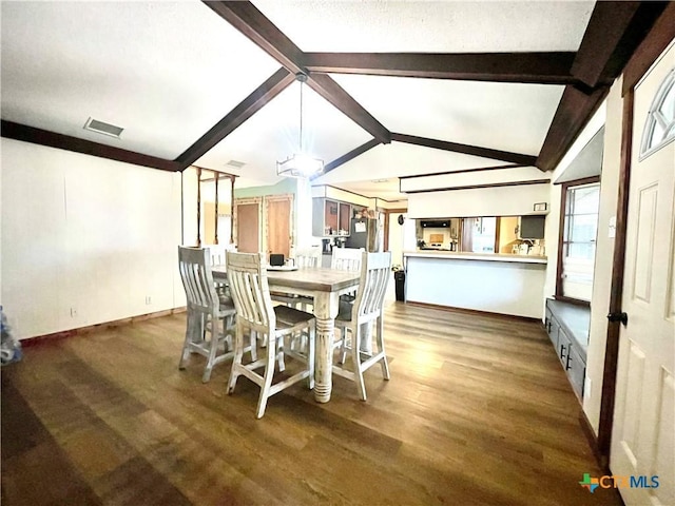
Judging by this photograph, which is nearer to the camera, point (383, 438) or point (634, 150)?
point (634, 150)

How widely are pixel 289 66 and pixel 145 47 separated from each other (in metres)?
1.13

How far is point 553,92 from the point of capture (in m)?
2.29

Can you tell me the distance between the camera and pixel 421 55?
216 cm

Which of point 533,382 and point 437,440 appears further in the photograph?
point 533,382

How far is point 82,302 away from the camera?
353 centimetres

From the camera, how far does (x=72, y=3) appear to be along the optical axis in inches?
73.6

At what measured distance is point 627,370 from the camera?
1349 millimetres

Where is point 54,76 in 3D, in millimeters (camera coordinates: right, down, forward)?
(-2397, -1495, 2439)

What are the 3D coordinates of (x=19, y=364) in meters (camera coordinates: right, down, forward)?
(-2.90, 1.02, 2.63)

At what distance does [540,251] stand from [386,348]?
291cm

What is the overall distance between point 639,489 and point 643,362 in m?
0.52

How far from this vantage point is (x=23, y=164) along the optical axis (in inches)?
119

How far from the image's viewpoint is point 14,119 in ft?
9.49

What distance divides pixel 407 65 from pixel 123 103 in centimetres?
282

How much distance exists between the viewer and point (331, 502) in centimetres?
131

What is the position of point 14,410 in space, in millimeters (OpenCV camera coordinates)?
(-2159, 1053, 1925)

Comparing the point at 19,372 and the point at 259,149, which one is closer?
the point at 19,372

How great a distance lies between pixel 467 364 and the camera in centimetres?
276

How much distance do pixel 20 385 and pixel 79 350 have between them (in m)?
0.75

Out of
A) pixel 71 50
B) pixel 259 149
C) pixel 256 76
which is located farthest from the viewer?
pixel 259 149

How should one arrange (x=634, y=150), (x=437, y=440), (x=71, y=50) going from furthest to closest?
1. (x=71, y=50)
2. (x=437, y=440)
3. (x=634, y=150)

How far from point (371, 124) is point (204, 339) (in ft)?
11.1
